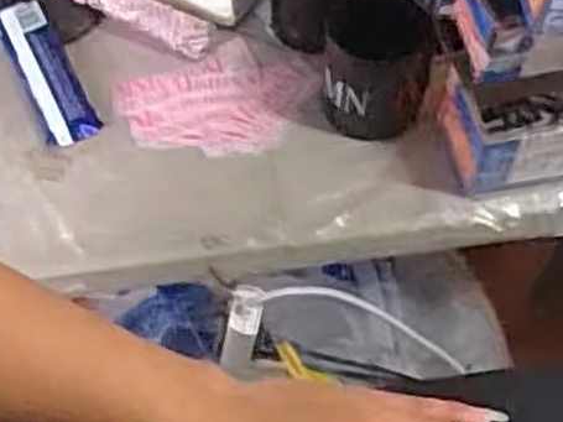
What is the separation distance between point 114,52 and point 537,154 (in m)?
0.387

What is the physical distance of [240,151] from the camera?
0.819 meters

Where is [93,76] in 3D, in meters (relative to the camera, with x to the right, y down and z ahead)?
(-0.177, -0.127, 0.902)

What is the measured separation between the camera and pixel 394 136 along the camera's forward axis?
83.8 cm

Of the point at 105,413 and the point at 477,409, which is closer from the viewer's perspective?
the point at 105,413

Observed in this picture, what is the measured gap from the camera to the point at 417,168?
0.831 metres

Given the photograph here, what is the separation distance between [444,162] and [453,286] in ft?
0.850

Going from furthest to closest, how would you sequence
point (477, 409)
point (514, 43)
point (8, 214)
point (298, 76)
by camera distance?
point (298, 76) > point (8, 214) > point (514, 43) > point (477, 409)

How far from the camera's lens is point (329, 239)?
79.0cm

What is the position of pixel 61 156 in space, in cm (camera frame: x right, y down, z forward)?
(-18.8, -4.6, 81.7)

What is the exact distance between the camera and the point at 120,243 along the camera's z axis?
0.772 meters

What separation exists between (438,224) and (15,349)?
16.43 inches

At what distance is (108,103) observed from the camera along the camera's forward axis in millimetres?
857

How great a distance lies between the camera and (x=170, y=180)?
79.5cm

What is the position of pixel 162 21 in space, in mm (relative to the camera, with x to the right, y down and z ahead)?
(-107, -170, 862)

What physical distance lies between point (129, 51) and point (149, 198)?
17.0 centimetres

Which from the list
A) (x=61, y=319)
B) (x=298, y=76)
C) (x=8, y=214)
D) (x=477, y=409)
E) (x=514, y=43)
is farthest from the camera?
(x=298, y=76)

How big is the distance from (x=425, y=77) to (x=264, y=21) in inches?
6.93

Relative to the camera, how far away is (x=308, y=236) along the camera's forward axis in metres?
0.790

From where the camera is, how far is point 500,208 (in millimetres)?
788

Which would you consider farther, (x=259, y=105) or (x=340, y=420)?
(x=259, y=105)

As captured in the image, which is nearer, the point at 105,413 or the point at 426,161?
the point at 105,413

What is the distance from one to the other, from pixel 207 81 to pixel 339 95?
0.131 meters
